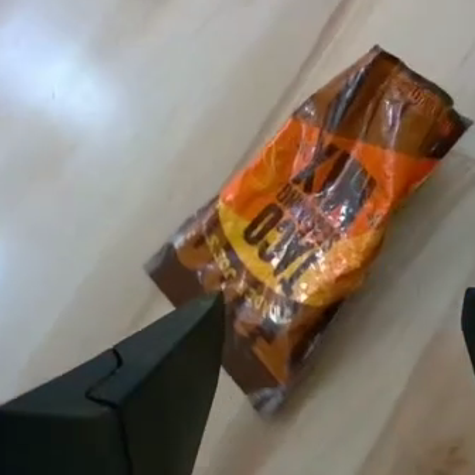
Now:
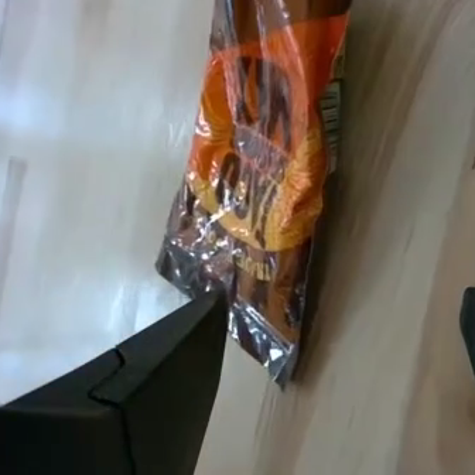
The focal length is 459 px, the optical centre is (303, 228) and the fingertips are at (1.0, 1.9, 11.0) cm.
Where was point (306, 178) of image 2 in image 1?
[356, 260]
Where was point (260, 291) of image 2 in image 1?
[268, 330]
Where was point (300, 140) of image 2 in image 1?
[364, 231]
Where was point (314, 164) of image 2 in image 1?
[367, 254]
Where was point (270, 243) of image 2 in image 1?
[298, 295]
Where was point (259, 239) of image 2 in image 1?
[283, 286]
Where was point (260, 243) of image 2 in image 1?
[284, 290]
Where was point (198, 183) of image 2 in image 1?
[227, 213]
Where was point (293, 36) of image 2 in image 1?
[394, 159]
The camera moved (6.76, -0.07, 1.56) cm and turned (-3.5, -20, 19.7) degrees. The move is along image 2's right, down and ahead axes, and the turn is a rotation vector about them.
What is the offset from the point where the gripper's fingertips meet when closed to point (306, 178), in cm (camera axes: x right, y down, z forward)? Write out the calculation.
In image 1: (356, 260)
Lens distortion: small
Without the rotation = (356, 260) rotated by (3.5, 20, -19.7) degrees = (533, 183)
Parallax in x = 533 - 306 = 227 px
Pixels from centre = 533 - 303 = 230 px
Depth = (focal length * move right - pixels from centre * move ahead) / parallax = (459 * 6.76 - 230 * 1.56) / 227 = (3102.84 - 358.8) / 227 = 2744.04 / 227 = 12.1 cm
Right of the camera = (x - centre x) * depth / focal length = (306 - 303) * 12.1 / 459 = 0.1 cm
Down from the camera = (y - centre y) * depth / focal length = (178 - 228) * 12.1 / 459 = -1.3 cm
From the fingertips = (right, down, depth) - fingertips = (0.1, -1.3, 12.1) - (1.0, 1.9, 11.0) = (-0.9, -3.2, 1.1) cm
If I closed now, would that point be between the fingertips? no
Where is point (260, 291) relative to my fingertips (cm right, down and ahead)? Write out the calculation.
In image 1: (268, 330)
Lens distortion: small
Without the rotation = (268, 330) rotated by (3.5, 20, -19.7) degrees = (461, 283)
Parallax in x = 461 - 260 = 201 px
Pixels from centre = 461 - 303 = 158 px
Depth = (focal length * move right - pixels from centre * move ahead) / parallax = (459 * 6.76 - 158 * 1.56) / 201 = (3102.84 - 246.48) / 201 = 2856.36 / 201 = 14.2 cm
Right of the camera = (x - centre x) * depth / focal length = (260 - 303) * 14.2 / 459 = -1.3 cm
Down from the camera = (y - centre y) * depth / focal length = (291 - 228) * 14.2 / 459 = 1.9 cm
From the fingertips = (right, down, depth) - fingertips = (-1.3, 1.9, 14.2) - (1.0, 1.9, 11.0) = (-2.3, 0.0, 3.2) cm
If I closed now, would that point be between the fingertips? no
